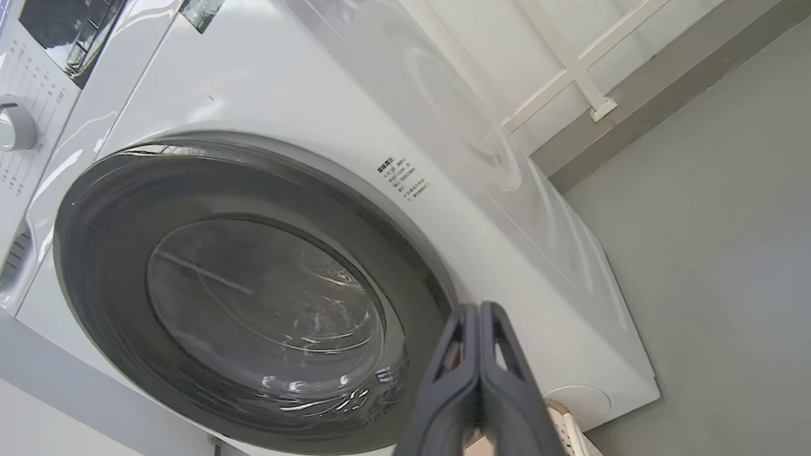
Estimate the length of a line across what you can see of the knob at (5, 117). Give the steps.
Actual size ≈ 5.6 cm
Edge pixels: (5, 96), (5, 151)
Apparent size = 151 − 96 = 55 px
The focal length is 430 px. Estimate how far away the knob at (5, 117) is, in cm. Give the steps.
Depth = focal length × actual size ÷ apparent size = 430 × 5.6 ÷ 55 = 43.8 cm
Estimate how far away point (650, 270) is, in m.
0.752
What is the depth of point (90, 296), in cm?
48.2
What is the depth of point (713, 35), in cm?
101.2
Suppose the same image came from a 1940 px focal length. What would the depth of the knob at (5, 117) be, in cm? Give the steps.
Depth = focal length × actual size ÷ apparent size = 1940 × 5.6 ÷ 55 = 197.5 cm
